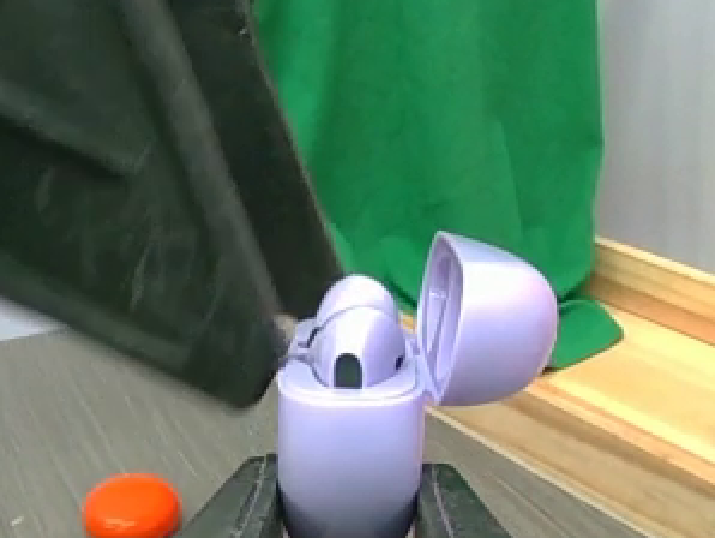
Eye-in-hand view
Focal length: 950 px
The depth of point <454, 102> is 65.9 cm.
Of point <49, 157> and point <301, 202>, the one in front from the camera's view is point <49, 157>.
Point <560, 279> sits 71.0 cm from the camera.
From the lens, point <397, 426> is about 12.1 cm away.
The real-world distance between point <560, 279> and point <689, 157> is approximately 16.3 cm.
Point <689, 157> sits 77.0 cm from the camera.
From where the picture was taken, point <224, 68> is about 22.3 cm away.
